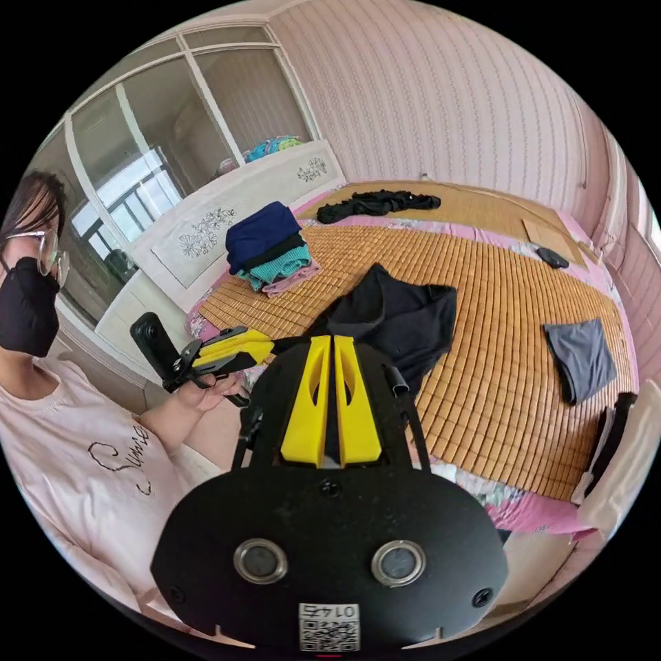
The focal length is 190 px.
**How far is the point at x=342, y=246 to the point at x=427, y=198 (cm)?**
78.8 cm.

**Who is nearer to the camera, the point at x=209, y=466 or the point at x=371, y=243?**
The point at x=209, y=466.

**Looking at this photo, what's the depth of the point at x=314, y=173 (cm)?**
161.4 cm.

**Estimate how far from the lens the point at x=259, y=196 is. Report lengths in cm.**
132.9 cm.

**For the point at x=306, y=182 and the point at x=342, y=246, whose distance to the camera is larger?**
The point at x=306, y=182.

